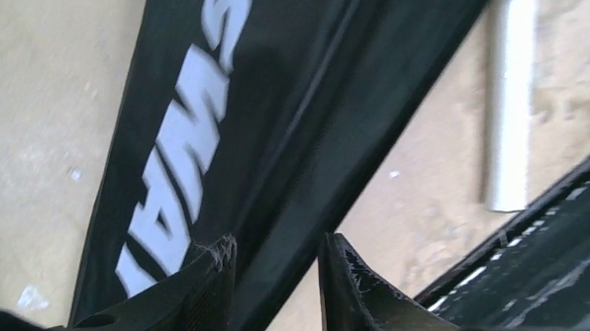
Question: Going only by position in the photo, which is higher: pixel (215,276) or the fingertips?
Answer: the fingertips

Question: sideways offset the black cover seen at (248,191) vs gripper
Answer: 3.1 centimeters left

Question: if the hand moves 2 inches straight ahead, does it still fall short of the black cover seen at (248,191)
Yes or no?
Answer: yes

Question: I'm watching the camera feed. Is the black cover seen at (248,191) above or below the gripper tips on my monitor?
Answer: above

